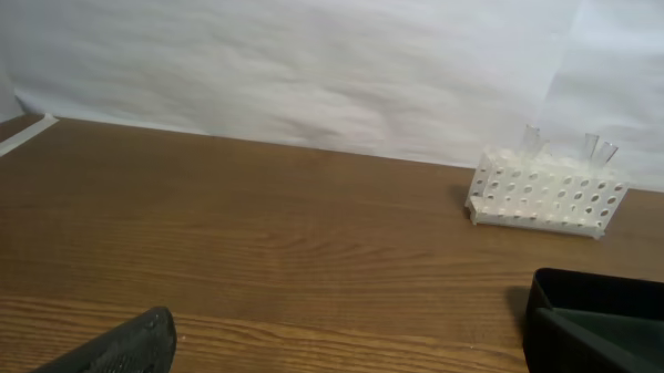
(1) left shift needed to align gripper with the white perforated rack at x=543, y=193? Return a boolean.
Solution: False
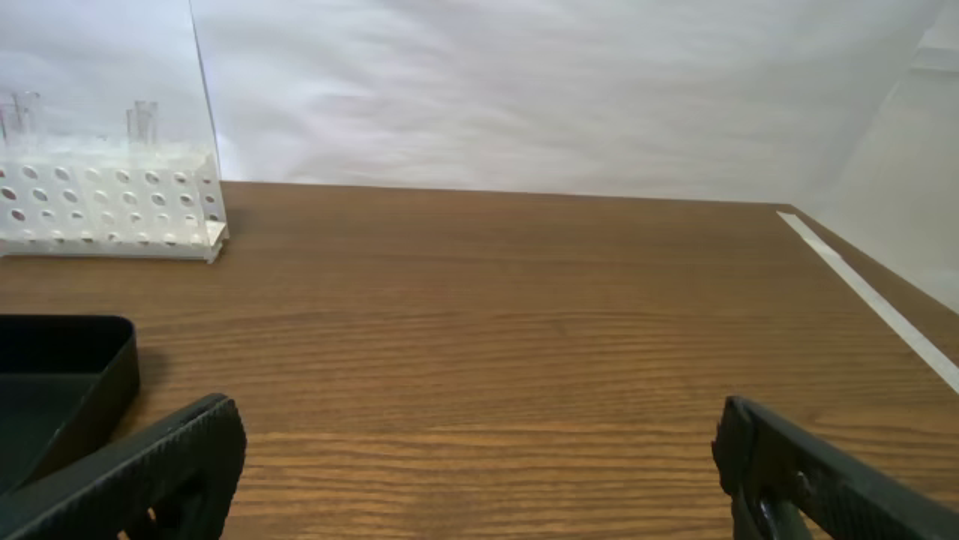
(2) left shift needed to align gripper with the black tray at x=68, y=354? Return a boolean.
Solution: True
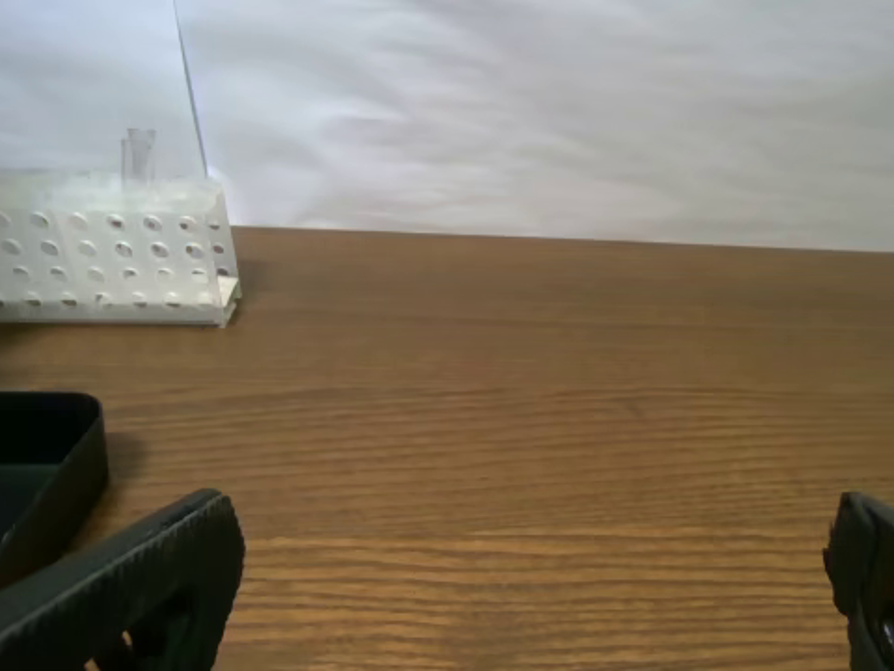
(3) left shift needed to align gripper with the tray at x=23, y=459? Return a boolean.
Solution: True
